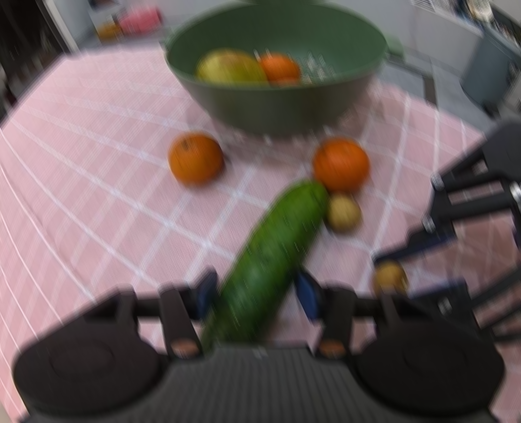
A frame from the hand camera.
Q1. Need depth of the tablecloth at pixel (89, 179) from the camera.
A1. ~231mm.

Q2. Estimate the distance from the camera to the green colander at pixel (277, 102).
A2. ~153mm.

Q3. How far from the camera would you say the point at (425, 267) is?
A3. ~160mm.

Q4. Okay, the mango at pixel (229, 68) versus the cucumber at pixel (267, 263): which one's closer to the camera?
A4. The cucumber.

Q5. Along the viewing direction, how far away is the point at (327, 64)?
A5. ~256mm.

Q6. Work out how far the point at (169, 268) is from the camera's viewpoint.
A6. ~180mm.

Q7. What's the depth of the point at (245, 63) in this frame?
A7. ~189mm.

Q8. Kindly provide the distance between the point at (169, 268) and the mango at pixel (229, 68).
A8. ~169mm.

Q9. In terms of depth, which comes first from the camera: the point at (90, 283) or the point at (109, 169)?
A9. The point at (90, 283).

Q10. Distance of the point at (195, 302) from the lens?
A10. ~107mm.

